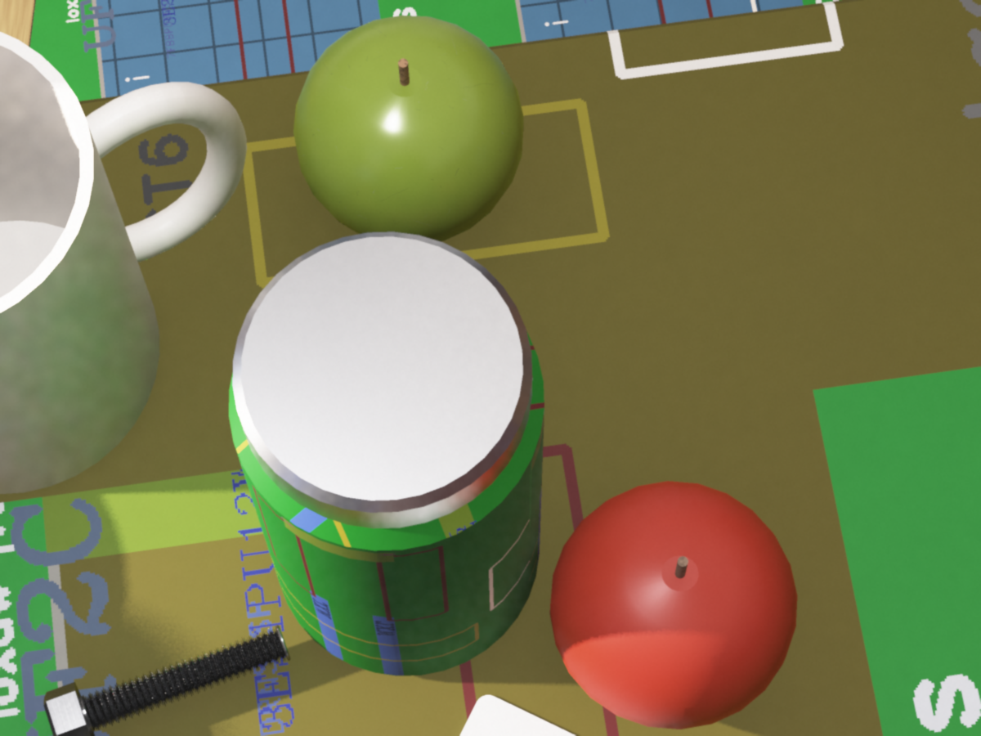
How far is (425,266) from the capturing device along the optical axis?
0.521 m

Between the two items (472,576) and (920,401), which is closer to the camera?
(472,576)

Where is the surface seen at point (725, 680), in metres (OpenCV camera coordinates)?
(0.056, 0.074, 0.585)

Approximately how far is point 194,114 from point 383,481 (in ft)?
0.420

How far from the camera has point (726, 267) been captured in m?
0.670

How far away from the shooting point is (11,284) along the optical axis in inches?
26.13

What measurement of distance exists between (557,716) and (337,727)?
56 mm

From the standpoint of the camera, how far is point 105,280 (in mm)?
584

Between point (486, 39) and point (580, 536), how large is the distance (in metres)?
1.110

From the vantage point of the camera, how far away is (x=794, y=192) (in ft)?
2.223

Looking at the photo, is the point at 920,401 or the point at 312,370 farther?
the point at 920,401

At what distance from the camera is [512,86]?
64.7 cm

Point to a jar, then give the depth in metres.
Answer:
[393, 449], 0.507 metres

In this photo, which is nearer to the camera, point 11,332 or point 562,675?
point 11,332

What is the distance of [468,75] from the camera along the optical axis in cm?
63.3

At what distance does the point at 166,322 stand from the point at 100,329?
2.80 inches

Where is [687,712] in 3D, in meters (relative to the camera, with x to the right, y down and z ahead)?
(0.047, 0.082, 0.590)

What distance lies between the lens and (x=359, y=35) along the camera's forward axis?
2.100ft
